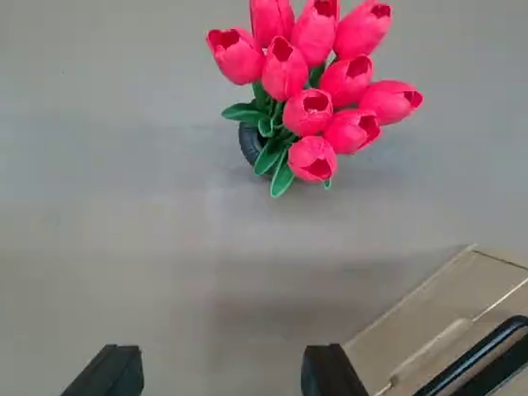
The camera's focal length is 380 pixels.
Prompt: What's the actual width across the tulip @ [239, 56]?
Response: For the tulip @ [239, 56], the width is 0.030 meters.

